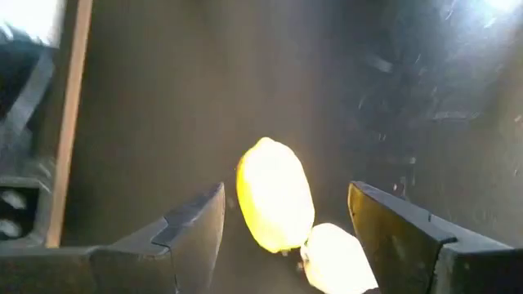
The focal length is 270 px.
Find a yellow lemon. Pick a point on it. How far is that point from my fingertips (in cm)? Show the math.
Where the fingertips would meet: pixel (292, 193), depth ≈ 10.9 cm
Yellow lemon: pixel (274, 199), depth ≈ 14.8 cm
Ahead = object depth - fingertip depth = 14.8 - 10.9 = 3.9 cm
Right of the fingertips ≈ -0.6 cm
Down from the fingertips ≈ 1.0 cm
Total distance = √(ahead² + right² + down²) = √(3.9² + (-0.6)² + 1.0²) = 4.1 cm
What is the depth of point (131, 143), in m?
0.21
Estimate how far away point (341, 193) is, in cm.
19.0
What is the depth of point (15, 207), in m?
0.18
